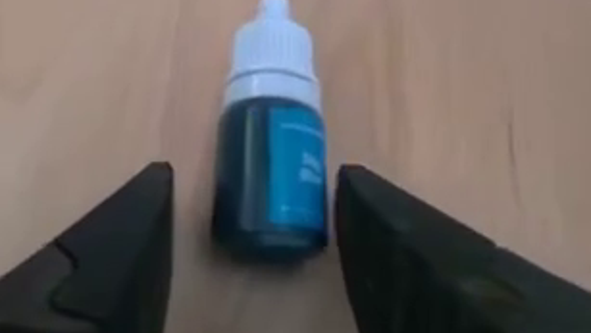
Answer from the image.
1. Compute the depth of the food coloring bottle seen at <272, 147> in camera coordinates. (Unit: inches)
3.8
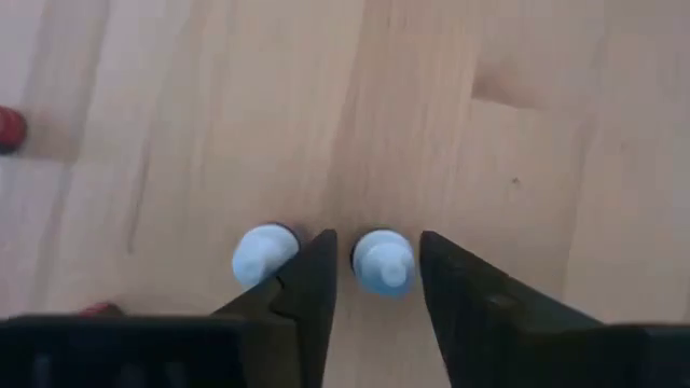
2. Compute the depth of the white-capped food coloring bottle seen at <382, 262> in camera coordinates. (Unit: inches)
3.8
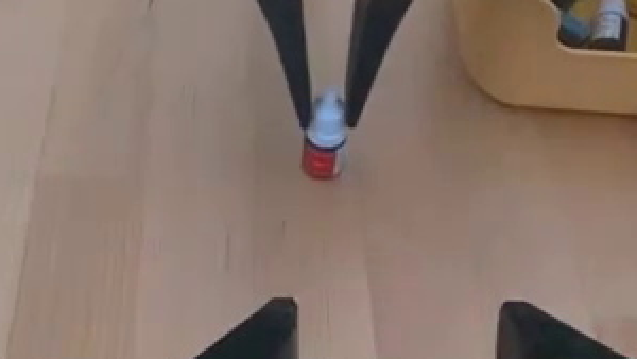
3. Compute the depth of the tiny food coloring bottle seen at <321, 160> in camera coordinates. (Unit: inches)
11.8
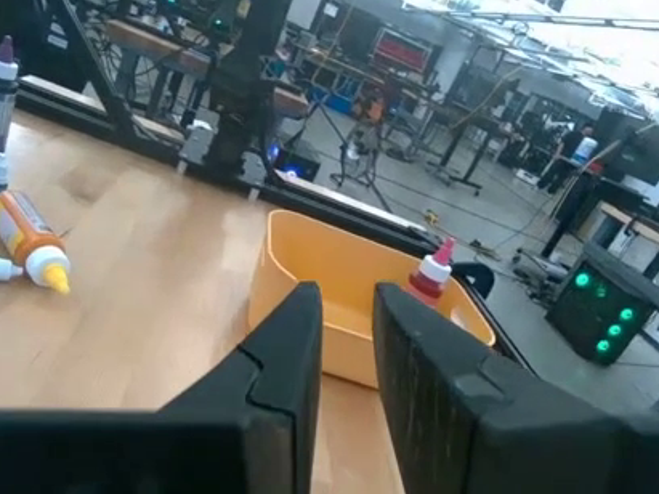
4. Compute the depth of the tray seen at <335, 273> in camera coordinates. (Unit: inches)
19.9
